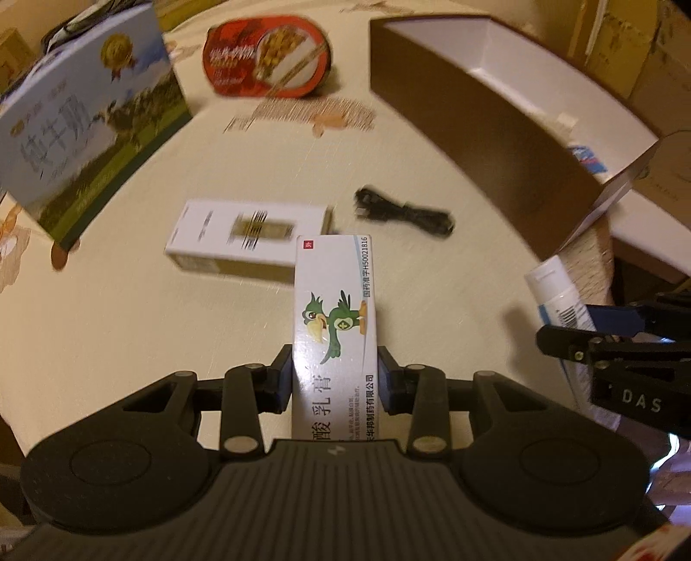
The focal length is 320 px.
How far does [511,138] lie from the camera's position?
23.8cm

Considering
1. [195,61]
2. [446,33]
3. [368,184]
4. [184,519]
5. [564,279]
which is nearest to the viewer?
[184,519]

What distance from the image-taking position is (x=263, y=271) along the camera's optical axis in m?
0.262

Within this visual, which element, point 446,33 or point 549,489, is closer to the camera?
point 549,489

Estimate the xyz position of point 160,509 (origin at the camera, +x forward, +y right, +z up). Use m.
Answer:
(0.038, -0.030, -0.040)

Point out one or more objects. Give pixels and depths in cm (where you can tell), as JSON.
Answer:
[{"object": "black cable", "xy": [404, 214]}, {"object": "green parrot", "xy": [335, 311], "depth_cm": 14.5}]

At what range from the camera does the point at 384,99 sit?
401mm

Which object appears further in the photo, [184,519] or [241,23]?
[241,23]

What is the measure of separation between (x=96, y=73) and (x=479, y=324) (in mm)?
486

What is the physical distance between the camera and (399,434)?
211 millimetres

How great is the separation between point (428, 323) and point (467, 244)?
0.302 ft

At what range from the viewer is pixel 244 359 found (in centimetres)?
24.8

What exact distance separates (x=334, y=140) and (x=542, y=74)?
13.98 inches

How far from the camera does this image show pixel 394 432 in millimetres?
212

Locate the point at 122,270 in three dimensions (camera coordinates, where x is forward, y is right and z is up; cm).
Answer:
(29.5, -23.0, 0.5)

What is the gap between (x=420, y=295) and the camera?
268 millimetres

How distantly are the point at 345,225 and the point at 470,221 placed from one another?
0.413ft

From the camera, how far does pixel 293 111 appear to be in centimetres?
40.2
